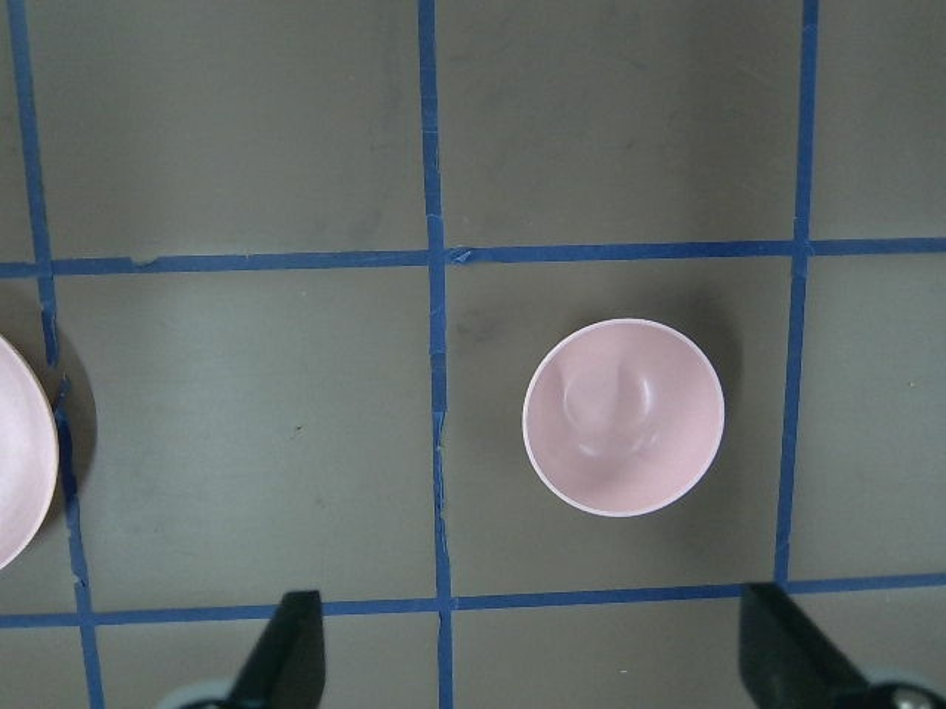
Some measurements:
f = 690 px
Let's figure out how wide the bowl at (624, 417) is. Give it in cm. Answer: 11.9 centimeters
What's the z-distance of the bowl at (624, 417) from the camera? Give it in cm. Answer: 45.2 centimeters
